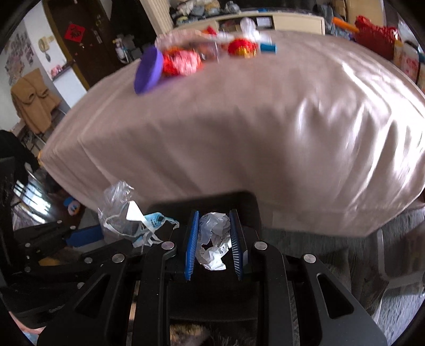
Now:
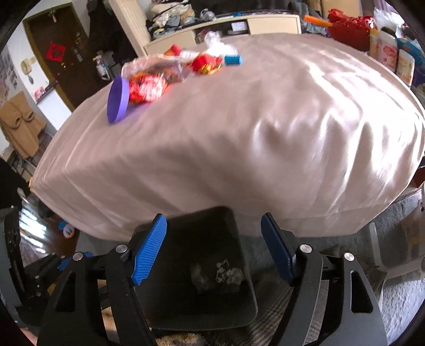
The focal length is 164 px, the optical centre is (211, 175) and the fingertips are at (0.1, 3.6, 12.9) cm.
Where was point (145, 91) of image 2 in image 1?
[179, 64]
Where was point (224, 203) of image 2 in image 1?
[248, 187]
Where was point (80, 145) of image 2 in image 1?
[101, 114]
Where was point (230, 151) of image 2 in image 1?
[273, 127]
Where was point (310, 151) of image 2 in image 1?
[344, 140]
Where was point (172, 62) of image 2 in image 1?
[208, 41]
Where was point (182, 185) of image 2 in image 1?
[212, 162]
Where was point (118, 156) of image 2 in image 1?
[148, 123]
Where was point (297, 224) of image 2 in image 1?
[314, 218]
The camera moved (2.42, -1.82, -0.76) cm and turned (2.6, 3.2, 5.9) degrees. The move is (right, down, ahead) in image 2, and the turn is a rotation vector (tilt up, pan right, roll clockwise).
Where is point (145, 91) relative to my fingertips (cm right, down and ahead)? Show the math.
Match in image 1: (179, 64)
Lens distortion: too large to triangulate
Estimated depth ≈ 19.5 cm
Right of the camera ≈ -9.4 cm
Down from the camera ≈ -11.8 cm
Offset = (right, down, depth) - fingertips = (-9.4, -11.8, 19.5) - (0.1, 3.6, 12.9) = (-9.5, -15.4, 6.6) cm
Would the fingertips close on that exact spot? no
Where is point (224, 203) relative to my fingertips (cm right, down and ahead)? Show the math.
Match in image 1: (248, 187)
Lens distortion: too large to triangulate
Estimated depth ≈ 22.8 cm
Right of the camera ≈ 1.7 cm
Down from the camera ≈ 4.0 cm
Offset = (right, down, depth) - fingertips = (1.7, 4.0, 22.8) - (0.1, 3.6, 12.9) = (1.6, 0.4, 9.9) cm
Would the fingertips close on that exact spot? no
